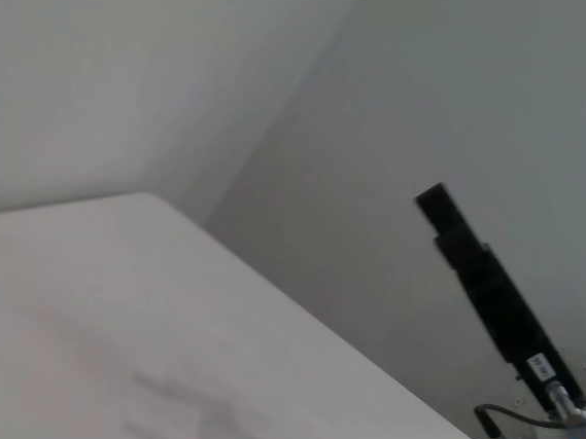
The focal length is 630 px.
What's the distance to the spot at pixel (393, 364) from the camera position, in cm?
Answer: approximately 99.9 centimetres
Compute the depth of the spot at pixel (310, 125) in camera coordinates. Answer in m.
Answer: approximately 0.912 metres
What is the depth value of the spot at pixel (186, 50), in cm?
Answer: approximately 59.8 centimetres
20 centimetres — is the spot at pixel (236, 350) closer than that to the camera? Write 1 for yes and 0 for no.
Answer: 0
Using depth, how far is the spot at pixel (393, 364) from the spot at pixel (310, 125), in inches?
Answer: approximately 15.8 inches
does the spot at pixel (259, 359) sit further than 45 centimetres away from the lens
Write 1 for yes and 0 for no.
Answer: 1
